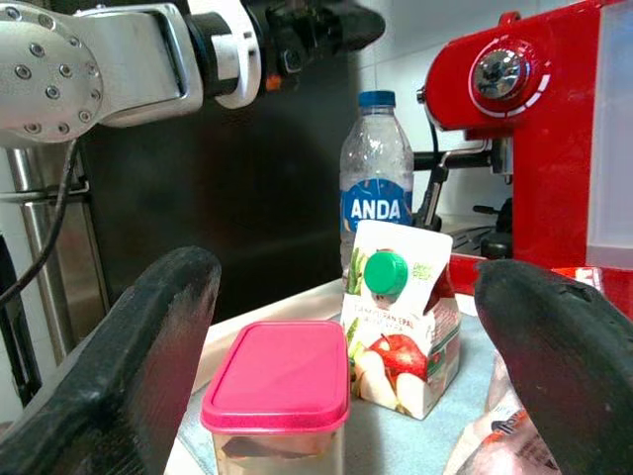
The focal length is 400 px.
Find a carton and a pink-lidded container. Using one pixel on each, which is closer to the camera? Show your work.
Carton: pixel (396, 332), depth ~ 25.7 cm
Pink-lidded container: pixel (278, 381), depth ~ 19.2 cm
Depths: 19.2 < 25.7
Closer to the camera: pink-lidded container
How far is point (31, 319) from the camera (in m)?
0.467
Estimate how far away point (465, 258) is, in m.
0.454
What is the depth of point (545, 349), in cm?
7.5
